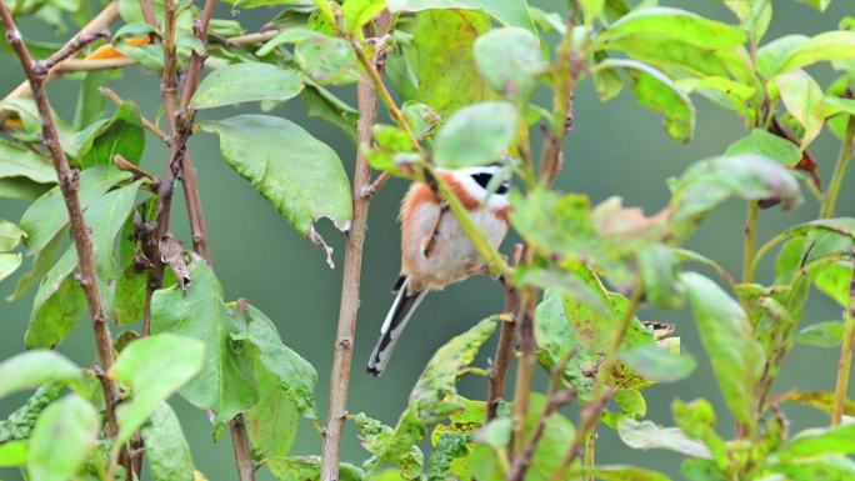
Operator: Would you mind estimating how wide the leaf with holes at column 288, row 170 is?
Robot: approx. 1.3 in
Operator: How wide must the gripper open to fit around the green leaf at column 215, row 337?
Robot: approx. 1.5 in
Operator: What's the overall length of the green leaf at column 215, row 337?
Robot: approx. 2.6 in
